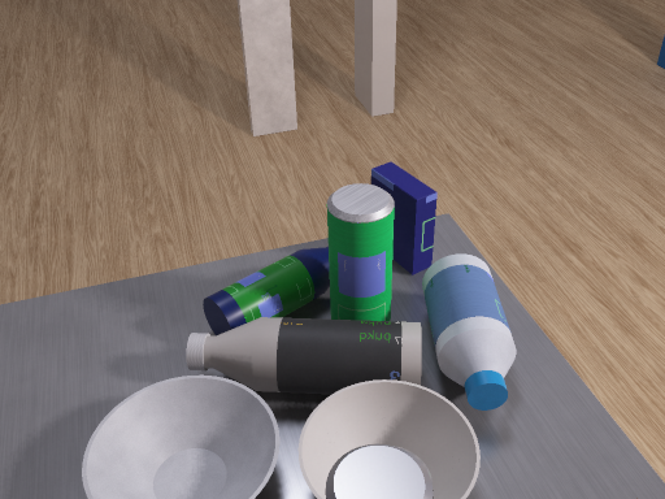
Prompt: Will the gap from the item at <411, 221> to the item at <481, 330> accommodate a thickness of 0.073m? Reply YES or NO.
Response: NO

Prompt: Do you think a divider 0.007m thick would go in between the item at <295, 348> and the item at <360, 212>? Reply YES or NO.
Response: YES

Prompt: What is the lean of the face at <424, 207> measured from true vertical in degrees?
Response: 0 degrees

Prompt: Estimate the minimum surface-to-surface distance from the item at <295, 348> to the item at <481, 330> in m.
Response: 0.011m

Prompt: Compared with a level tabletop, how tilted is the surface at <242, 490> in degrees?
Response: 43 degrees

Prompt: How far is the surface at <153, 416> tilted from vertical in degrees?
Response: 47 degrees

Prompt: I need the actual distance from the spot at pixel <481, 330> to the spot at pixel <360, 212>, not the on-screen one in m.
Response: 0.128m

